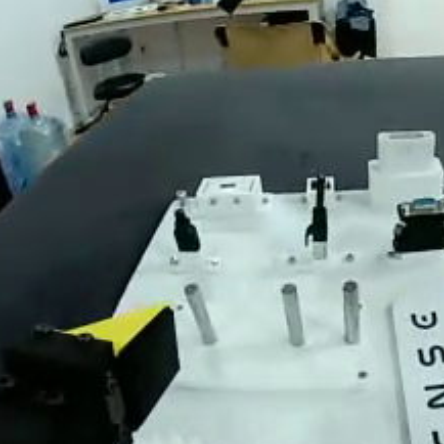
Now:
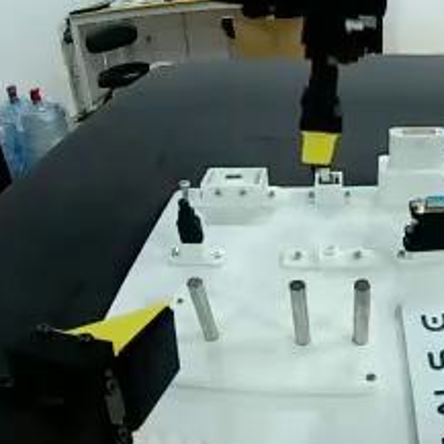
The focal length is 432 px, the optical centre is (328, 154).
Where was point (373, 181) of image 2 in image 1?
[364, 185]
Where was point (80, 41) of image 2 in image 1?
[75, 54]
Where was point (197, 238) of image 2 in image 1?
[194, 246]
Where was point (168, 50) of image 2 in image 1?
[163, 60]
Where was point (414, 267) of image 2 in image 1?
[403, 267]
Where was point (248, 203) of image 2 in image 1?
[242, 211]
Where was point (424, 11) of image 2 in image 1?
[417, 12]
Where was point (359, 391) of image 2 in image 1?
[351, 388]
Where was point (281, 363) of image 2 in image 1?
[276, 363]
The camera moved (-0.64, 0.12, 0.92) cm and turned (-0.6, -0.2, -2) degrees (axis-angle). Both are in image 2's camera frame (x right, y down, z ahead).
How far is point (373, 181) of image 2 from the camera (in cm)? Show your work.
In image 1: (364, 185)
Lens distortion: small
Corrected for the turn = (364, 185) rotated by (0.6, 0.2, 2) degrees = (364, 182)
Shift in x = 364 - 373 = -9 px, too small to triangulate
Depth ~ 38.3 cm
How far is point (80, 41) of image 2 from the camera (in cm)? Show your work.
In image 1: (75, 54)
Lens distortion: too large to triangulate
Depth ~ 233.3 cm
